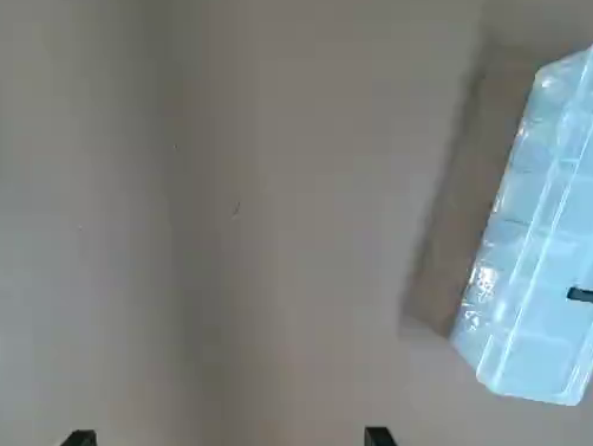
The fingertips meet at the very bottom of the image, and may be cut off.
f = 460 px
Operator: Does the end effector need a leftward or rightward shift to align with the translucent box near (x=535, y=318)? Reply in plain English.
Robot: For alignment with the translucent box near (x=535, y=318), the direction of travel is right.
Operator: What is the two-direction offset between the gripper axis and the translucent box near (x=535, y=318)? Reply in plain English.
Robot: The alignment correction needed for the translucent box near (x=535, y=318) in the gripper's frame is 29.6 centimeters right and 3.3 centimeters down.
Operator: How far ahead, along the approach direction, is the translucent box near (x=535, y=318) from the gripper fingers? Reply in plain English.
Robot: For the fingertips to be even with the translucent box near (x=535, y=318), the arm must advance 32.1 centimeters.
